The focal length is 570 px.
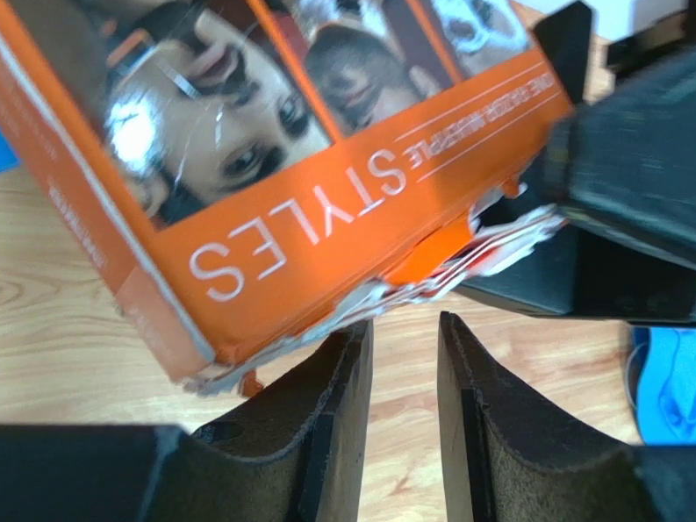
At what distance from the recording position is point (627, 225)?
7.6 cm

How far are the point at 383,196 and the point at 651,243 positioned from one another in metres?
0.047

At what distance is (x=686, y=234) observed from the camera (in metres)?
0.078

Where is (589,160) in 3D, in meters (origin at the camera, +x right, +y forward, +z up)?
(0.031, 0.071, 0.013)

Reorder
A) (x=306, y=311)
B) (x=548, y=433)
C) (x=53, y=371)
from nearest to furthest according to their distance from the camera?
1. (x=548, y=433)
2. (x=306, y=311)
3. (x=53, y=371)

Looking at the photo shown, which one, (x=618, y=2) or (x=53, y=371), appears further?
(x=618, y=2)

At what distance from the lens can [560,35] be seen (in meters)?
0.173

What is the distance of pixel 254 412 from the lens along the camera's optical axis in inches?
3.35

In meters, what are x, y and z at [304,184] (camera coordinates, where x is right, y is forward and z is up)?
(-0.007, 0.099, 0.013)

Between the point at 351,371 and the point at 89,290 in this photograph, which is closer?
the point at 351,371

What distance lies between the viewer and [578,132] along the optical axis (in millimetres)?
72

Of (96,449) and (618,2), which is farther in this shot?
(618,2)

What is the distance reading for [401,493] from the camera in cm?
46.4

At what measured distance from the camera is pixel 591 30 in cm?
17.8

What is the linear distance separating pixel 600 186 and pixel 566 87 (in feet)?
0.363

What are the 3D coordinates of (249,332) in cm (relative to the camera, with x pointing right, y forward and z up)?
(-1.5, 8.8, -1.1)

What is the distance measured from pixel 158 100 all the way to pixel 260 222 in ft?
0.080

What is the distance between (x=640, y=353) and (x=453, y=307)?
1.042 feet

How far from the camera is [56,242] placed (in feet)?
1.173

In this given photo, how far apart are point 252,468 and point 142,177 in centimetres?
5.6

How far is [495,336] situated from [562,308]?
0.413 m

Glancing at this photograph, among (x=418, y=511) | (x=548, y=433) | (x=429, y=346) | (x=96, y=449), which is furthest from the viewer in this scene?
(x=429, y=346)

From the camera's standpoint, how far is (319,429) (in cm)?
8.0
